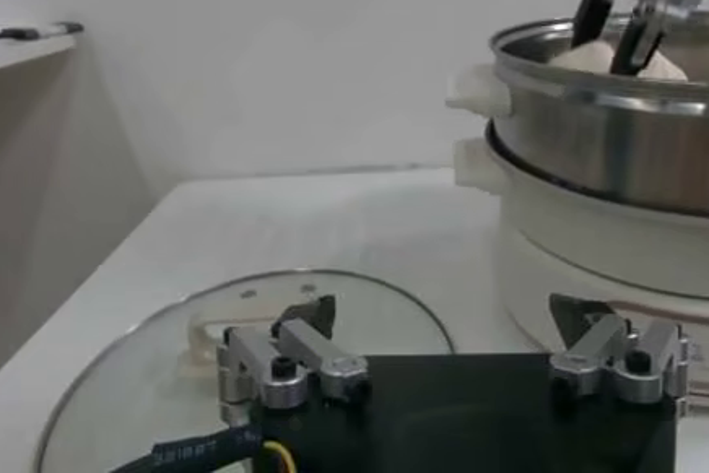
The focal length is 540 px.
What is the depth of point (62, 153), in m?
0.72
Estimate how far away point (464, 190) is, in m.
0.67
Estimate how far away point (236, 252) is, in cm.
56.2
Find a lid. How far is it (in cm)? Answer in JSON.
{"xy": [139, 400], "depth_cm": 37.9}
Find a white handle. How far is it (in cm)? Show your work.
Position in the image: (478, 93)
Endpoints: (449, 91), (509, 91)
Apparent span = 509 - 449 = 60 px
True span ≈ 4.3 cm
Distance from the camera = focal length * true span / apparent span = 540 * 4.3 / 60 = 38.7 cm
